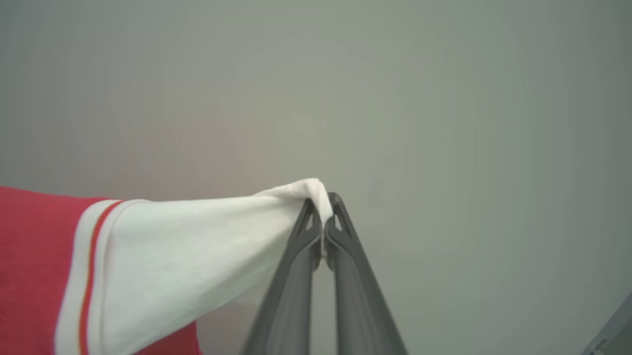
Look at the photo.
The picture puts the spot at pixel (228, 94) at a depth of 22.1cm.
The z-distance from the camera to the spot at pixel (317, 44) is 20.1cm.
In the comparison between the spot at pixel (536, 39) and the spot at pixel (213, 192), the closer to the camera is the spot at pixel (536, 39).
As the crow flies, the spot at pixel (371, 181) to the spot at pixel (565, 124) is 17.1cm.
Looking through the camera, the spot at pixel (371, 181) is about 23.3cm away.
